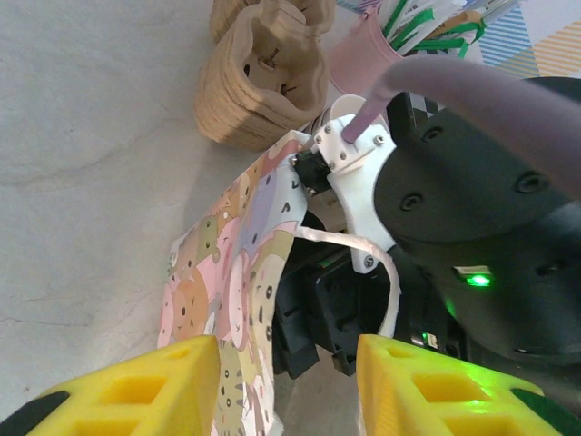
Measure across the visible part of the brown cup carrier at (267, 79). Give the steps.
Real size ~ 14.5 cm
Endpoints: (226, 141), (305, 24)
Size in the image = sqrt((305 - 226)**2 + (141 - 24)**2) = 141 px
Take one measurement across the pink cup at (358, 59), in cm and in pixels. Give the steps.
Real size ~ 11.0 cm
Endpoints: (334, 84), (383, 35)
Size in the image = sqrt((383 - 334)**2 + (84 - 35)**2) = 69 px
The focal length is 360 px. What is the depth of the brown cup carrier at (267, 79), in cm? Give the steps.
Depth = focal length * real size / size in the image = 360 * 14.5 / 141 = 37.0 cm
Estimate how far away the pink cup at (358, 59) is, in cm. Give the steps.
Depth = focal length * real size / size in the image = 360 * 11.0 / 69 = 57.4 cm
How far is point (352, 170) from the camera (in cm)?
17.7
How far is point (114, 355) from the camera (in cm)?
33.0
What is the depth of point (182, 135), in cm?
41.6
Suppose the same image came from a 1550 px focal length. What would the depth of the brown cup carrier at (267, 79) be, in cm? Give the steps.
Depth = focal length * real size / size in the image = 1550 * 14.5 / 141 = 159.4 cm
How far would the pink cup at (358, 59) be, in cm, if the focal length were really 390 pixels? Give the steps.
Depth = focal length * real size / size in the image = 390 * 11.0 / 69 = 62.2 cm
